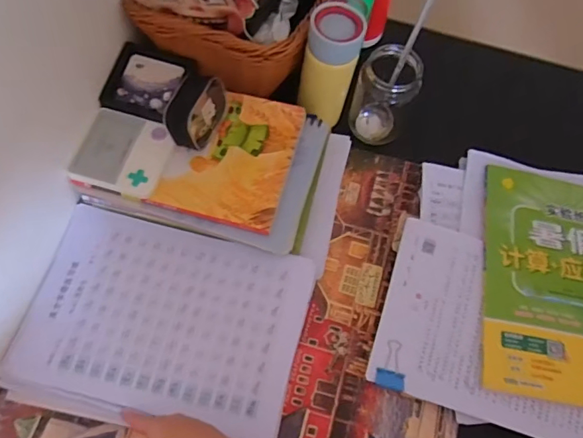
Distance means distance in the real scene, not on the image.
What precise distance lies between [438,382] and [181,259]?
1.058ft

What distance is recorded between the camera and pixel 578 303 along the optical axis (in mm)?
555

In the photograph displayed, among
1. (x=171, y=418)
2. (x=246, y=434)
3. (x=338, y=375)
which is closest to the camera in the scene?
(x=171, y=418)

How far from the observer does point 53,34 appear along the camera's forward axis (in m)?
0.502

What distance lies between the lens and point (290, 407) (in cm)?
50.9

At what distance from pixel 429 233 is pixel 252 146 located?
23.8 cm

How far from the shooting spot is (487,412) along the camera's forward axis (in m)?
0.499

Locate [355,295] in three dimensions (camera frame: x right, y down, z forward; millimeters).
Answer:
(77, 94, 573)

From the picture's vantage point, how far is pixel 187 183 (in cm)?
55.0

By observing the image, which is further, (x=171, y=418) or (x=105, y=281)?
(x=105, y=281)

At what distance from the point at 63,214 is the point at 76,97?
0.131 meters

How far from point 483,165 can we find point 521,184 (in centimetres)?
5.4

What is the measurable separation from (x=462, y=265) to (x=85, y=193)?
0.450 meters

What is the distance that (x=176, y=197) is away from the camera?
53.9cm

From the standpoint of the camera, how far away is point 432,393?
509 millimetres

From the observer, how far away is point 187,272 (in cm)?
55.2

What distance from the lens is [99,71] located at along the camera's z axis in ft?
1.839

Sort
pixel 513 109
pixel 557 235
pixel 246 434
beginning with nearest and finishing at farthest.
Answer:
pixel 246 434
pixel 557 235
pixel 513 109

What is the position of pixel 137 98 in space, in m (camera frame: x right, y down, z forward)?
(-0.182, -0.139, 0.577)

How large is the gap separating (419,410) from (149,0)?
1.784 feet

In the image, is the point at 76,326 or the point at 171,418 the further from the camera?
the point at 76,326

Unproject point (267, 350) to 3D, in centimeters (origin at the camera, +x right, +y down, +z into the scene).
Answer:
(-2.7, 14.8, 52.0)

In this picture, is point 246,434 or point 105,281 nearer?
point 246,434
